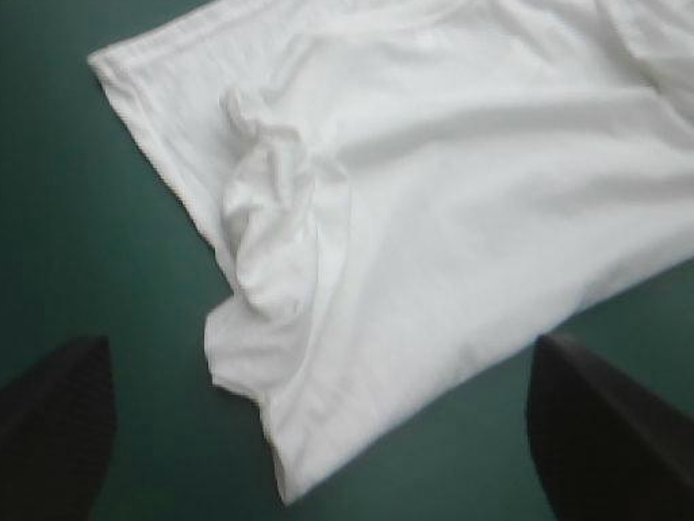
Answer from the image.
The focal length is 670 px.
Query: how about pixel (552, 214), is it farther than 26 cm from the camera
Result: Yes.
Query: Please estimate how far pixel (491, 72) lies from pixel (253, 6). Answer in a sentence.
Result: A straight line from pixel (491, 72) to pixel (253, 6) would be 17.6 cm long.
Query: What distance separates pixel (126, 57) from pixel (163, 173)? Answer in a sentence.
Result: As the crow flies, pixel (126, 57) to pixel (163, 173) is 9.1 cm.
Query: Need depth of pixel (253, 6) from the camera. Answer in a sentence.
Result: Relative to the camera, pixel (253, 6) sits at a depth of 46.6 cm.
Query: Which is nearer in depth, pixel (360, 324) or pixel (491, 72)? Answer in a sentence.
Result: The nearer to the camera, of pixel (360, 324) and pixel (491, 72), is pixel (360, 324).
